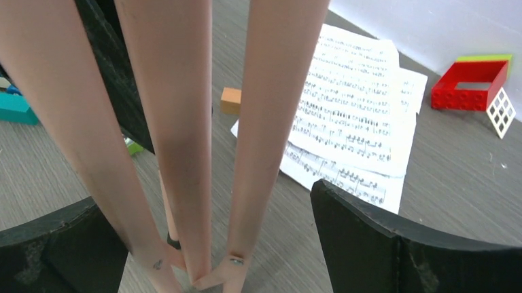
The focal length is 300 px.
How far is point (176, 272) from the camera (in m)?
0.276
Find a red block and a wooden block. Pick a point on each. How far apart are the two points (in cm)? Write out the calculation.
Red block: at (457, 97), depth ≈ 39.9 cm
Wooden block: at (230, 100), depth ≈ 38.1 cm
Gap across the image ≈ 31.1 cm
Depth gap = 39.9 − 38.1 = 1.8 cm
Total distance = √(gap across the image² + depth gap²) = √(31.1² + 1.8²) = 31.2 cm
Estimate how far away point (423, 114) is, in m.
0.422
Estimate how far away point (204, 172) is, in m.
0.093
